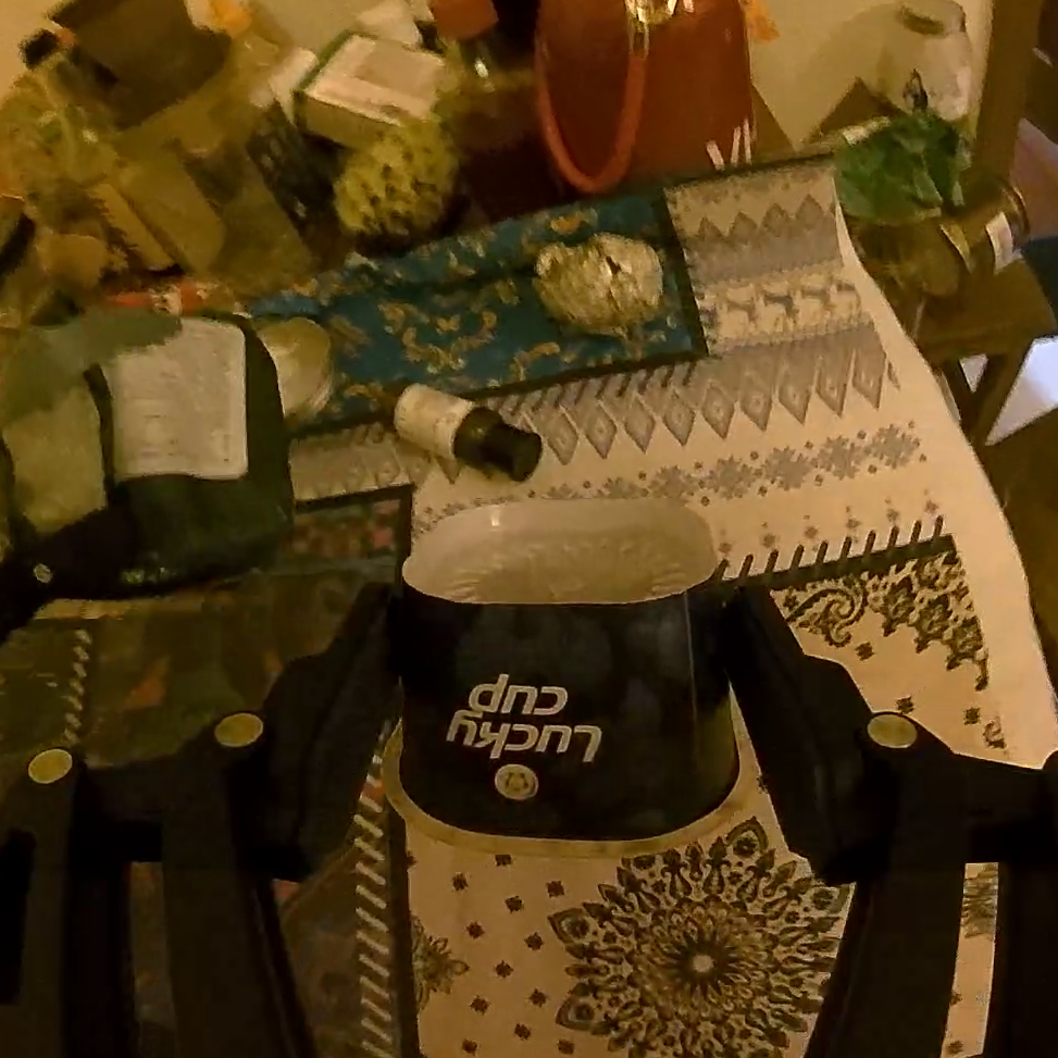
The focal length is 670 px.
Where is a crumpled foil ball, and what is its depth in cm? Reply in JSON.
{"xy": [599, 282], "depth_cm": 27.1}
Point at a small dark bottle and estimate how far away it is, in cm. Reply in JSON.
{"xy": [469, 434], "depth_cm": 26.4}
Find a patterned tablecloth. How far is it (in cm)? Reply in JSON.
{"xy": [795, 412], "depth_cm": 26.5}
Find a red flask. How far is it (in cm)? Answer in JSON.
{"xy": [632, 32], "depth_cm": 24.3}
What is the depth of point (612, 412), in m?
0.280
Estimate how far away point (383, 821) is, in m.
0.216
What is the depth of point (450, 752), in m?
0.094
